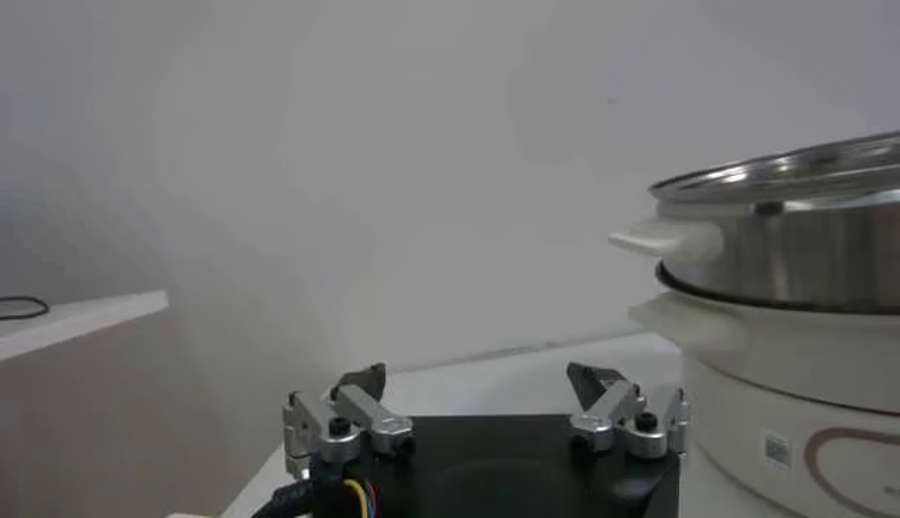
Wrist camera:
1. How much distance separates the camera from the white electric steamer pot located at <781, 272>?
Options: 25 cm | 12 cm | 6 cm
25 cm
